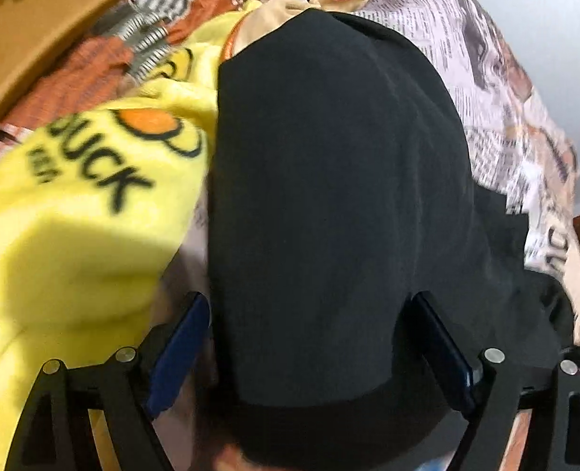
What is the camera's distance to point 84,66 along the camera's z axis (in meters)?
0.217

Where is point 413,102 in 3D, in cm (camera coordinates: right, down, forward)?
(6.7, -7.3, 13.7)

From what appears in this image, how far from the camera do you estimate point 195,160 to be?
0.140 meters

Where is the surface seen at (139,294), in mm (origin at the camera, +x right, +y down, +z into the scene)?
(-59, 23, 102)

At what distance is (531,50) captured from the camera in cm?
72.2

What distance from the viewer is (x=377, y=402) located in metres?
0.100

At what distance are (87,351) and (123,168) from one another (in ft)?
0.244

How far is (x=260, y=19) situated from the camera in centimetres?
22.4

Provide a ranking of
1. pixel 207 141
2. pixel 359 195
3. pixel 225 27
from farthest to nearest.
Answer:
pixel 225 27
pixel 207 141
pixel 359 195

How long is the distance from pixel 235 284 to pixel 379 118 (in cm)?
9.7

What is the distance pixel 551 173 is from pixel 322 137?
2.038 ft

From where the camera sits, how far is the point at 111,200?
97 millimetres

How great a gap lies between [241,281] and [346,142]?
0.238 ft

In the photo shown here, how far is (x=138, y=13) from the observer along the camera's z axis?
277 mm

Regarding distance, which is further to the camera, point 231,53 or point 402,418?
point 231,53

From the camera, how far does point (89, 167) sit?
9.7 centimetres

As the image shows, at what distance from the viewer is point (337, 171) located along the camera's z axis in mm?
116

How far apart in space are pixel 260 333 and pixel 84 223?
0.263 ft

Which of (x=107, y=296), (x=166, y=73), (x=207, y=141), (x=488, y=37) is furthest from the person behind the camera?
(x=488, y=37)

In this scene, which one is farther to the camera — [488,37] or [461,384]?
[488,37]

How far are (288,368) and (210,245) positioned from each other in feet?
0.209

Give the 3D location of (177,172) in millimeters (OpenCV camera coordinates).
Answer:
(-53, -29, 126)

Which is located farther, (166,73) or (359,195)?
(166,73)
